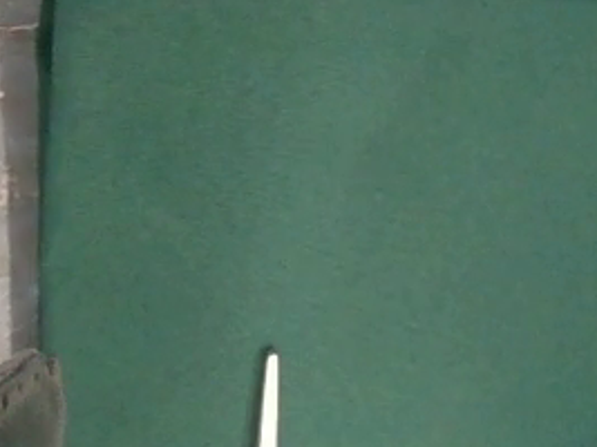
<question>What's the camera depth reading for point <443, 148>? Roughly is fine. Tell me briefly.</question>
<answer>Somewhere near 29 centimeters.</answer>
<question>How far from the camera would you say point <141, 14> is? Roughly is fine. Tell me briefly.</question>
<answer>Depth: 23 centimeters.</answer>
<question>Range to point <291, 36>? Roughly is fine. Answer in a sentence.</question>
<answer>Its depth is about 25 centimeters.</answer>
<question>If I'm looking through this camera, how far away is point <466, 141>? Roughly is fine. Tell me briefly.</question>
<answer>29 centimeters from the camera.</answer>
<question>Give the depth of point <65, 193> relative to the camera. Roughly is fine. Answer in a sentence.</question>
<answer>Its depth is about 24 centimeters.</answer>
